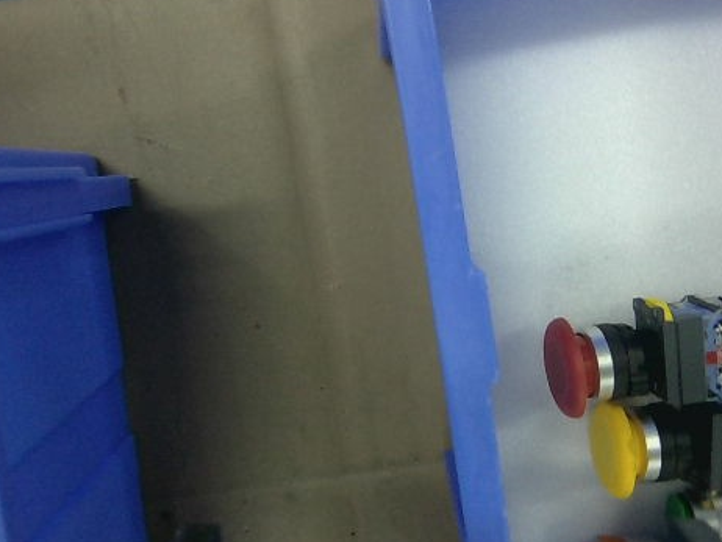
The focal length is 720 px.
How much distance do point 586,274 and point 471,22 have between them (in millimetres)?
111

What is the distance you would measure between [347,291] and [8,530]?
0.16m

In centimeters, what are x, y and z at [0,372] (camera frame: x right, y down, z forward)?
(-10.3, 2.9, 21.1)

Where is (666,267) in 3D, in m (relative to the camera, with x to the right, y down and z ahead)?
(0.126, -0.001, 0.294)

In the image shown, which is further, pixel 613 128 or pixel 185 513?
pixel 185 513

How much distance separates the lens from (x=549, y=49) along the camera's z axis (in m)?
0.28

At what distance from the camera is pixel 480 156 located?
0.29 meters

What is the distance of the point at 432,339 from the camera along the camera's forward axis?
0.32m

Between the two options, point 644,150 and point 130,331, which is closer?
point 644,150

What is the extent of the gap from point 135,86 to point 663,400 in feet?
0.83

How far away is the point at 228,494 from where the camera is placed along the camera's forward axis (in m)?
0.34

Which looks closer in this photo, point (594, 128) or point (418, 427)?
point (594, 128)

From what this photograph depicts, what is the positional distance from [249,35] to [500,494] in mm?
212

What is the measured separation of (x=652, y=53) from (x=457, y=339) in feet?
0.55

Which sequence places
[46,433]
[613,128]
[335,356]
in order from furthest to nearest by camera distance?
[335,356] > [613,128] > [46,433]

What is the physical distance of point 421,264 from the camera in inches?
12.46

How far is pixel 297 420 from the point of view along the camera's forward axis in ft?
1.08

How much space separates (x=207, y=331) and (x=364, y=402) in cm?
7.7

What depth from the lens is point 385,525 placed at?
0.34 m

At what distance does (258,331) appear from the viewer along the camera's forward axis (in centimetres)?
32.4

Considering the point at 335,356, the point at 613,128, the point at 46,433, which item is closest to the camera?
the point at 46,433

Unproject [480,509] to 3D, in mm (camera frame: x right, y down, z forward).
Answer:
(32, 64, 191)

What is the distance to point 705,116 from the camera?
0.934ft
